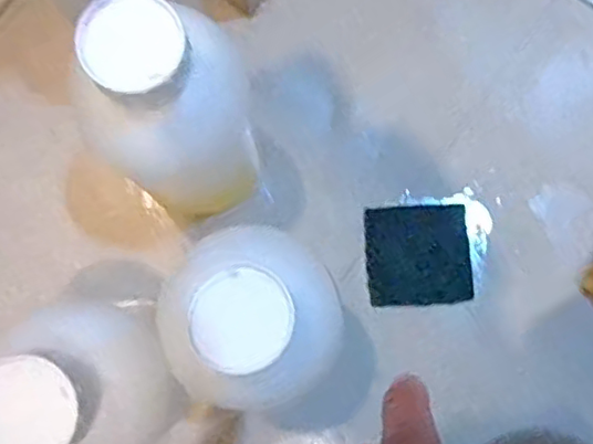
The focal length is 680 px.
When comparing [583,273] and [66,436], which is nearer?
[66,436]

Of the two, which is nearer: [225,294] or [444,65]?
[225,294]

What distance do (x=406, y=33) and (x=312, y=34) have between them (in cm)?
7.6

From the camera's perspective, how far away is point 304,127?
1.720ft

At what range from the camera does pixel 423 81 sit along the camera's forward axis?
0.535 m

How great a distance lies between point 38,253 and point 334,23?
0.289m

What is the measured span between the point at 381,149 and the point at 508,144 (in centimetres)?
10.0

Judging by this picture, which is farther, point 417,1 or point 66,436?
point 417,1

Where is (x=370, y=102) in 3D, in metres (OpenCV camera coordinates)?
(0.058, -0.095, 0.533)

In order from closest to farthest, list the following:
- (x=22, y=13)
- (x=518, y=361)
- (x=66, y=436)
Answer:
(x=66, y=436), (x=518, y=361), (x=22, y=13)

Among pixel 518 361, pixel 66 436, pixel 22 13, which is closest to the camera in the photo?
pixel 66 436

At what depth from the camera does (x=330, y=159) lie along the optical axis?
0.523 m

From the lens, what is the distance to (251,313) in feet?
0.944

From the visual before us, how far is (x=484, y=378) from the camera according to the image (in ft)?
1.645

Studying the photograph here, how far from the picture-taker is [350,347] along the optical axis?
19.73 inches

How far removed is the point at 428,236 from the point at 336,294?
0.084 metres

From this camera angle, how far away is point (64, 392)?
28.1 cm

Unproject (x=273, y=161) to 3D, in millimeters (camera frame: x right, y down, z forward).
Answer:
(-17, -46, 516)

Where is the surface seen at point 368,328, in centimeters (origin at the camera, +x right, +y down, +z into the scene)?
(5.4, 8.0, 50.4)

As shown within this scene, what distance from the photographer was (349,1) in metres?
0.541

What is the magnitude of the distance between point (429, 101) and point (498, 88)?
5.7cm

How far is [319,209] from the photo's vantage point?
515mm

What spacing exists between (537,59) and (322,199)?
0.687 feet
